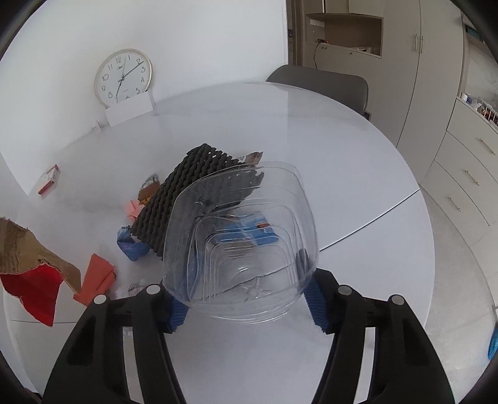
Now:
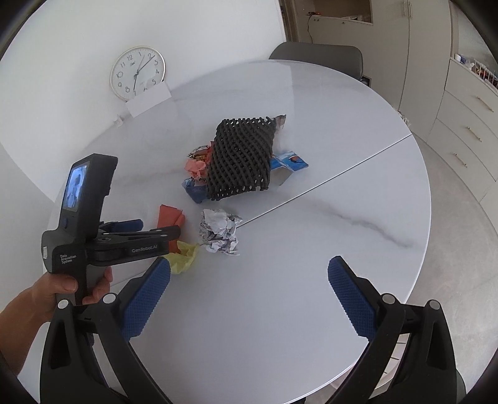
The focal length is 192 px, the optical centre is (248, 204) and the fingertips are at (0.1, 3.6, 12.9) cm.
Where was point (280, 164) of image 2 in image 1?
[241, 233]
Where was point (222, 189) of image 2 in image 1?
[155, 251]
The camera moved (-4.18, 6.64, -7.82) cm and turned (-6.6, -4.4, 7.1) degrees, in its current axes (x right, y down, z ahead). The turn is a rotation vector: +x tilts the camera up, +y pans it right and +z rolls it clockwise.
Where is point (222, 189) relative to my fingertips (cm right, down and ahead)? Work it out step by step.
Same point in image 1: (155, 251)
Lens distortion: too large to triangulate
Depth by eye ≈ 25.1 cm
Right of the camera = (x − centre x) × depth / focal length = (222 − 248) × 25.1 / 192 = -3.4 cm
Down from the camera = (y − centre y) × depth / focal length = (189 − 204) × 25.1 / 192 = -2.0 cm
From the fingertips = (right, down, depth) − fingertips = (-3.4, -2.0, 25.1) − (0.1, 3.6, 12.9) = (-3.5, -5.6, 12.2) cm
Would closing now pinch that exact spot? no
